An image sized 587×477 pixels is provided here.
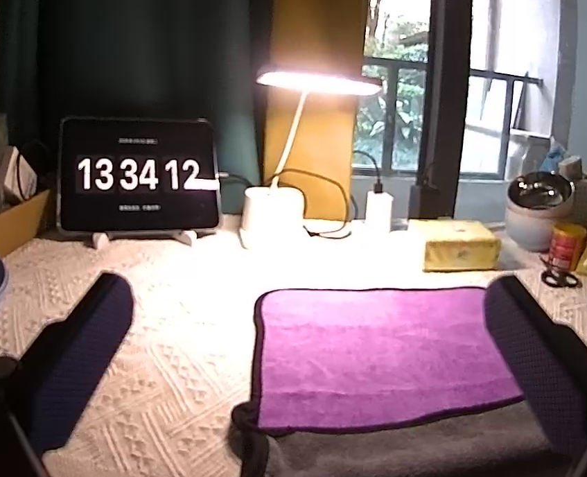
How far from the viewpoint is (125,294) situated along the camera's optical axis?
10.6cm

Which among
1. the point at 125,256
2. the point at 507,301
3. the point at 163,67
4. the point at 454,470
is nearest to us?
the point at 507,301

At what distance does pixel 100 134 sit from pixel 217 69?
20.8 centimetres

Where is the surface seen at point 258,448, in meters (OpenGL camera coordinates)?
(-0.023, -0.139, -0.255)

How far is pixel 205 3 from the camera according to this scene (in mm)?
558

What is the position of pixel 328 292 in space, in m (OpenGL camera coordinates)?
(0.041, -0.065, -0.507)

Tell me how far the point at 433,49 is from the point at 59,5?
0.71 m

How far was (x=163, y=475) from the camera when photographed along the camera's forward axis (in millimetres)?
240

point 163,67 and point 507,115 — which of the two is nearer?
point 163,67

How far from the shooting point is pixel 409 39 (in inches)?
87.60

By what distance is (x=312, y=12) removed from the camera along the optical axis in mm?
553

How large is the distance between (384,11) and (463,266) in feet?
6.84

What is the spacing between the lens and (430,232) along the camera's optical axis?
1.910 ft

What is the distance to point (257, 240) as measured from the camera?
0.64 meters

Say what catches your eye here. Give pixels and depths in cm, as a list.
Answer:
- tablet clock (138,173): 60.3 cm
- yellow tissue pack (461,243): 56.1 cm
- lit desk lamp (317,82): 48.8 cm
- towel (378,349): 39.7 cm
- white textured tablecloth (169,322): 41.9 cm

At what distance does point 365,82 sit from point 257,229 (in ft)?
0.91

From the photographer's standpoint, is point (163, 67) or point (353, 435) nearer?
point (353, 435)

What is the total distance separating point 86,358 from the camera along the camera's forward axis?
0.09m
